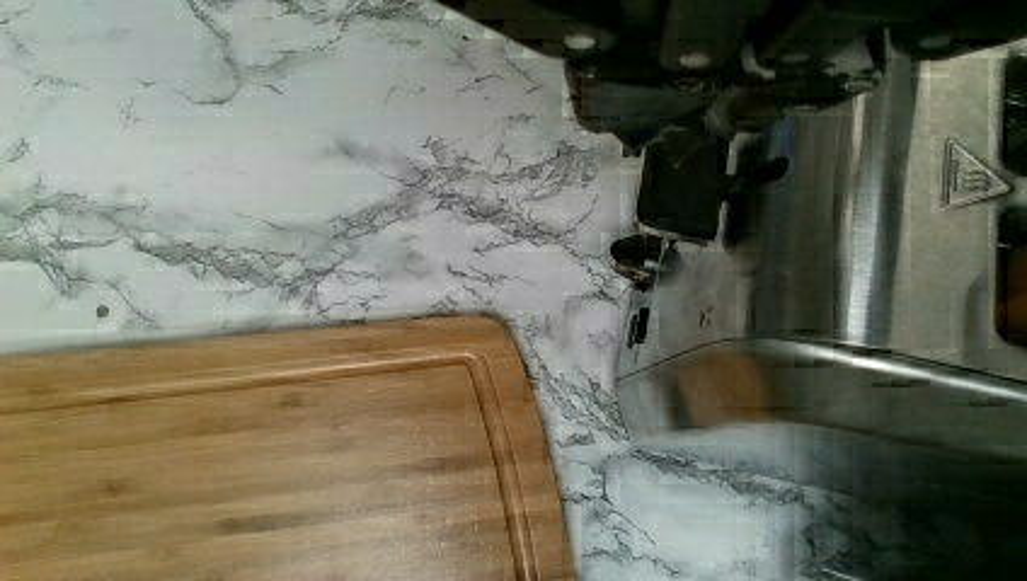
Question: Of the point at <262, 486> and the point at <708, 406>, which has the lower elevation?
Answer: the point at <262, 486>

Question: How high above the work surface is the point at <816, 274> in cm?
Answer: 17.6 cm

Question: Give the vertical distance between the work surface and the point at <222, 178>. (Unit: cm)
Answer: 0.0 cm

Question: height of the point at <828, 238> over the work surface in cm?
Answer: 17.8 cm

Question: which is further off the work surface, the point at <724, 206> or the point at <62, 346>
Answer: the point at <724, 206>

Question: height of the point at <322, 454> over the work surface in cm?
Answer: 1.7 cm

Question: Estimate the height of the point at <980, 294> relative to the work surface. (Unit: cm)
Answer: 18.6 cm

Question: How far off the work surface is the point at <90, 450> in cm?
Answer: 1.8 cm

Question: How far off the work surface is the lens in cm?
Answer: 36.9 cm

